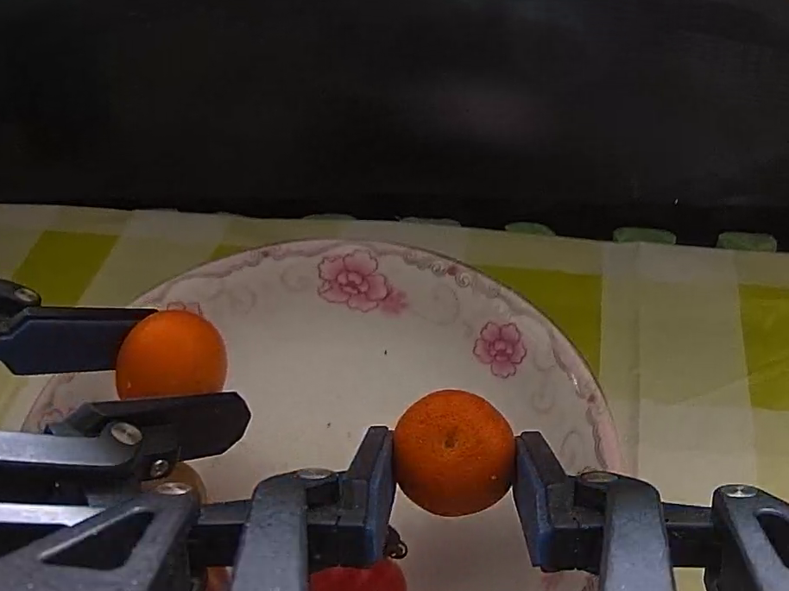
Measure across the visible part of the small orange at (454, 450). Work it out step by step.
Actual size ≈ 2.7 cm
Edge pixels: (454, 390), (454, 516)
Size in the image = 516 - 390 = 126 px
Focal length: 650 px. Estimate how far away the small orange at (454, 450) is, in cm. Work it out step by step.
Depth = focal length × actual size / size in the image = 650 × 2.7 / 126 = 13.9 cm
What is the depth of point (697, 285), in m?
0.242
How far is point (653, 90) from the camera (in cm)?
22.0
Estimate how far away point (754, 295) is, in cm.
23.6
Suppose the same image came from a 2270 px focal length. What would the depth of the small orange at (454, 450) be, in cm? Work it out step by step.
Depth = focal length × actual size / size in the image = 2270 × 2.7 / 126 = 48.6 cm
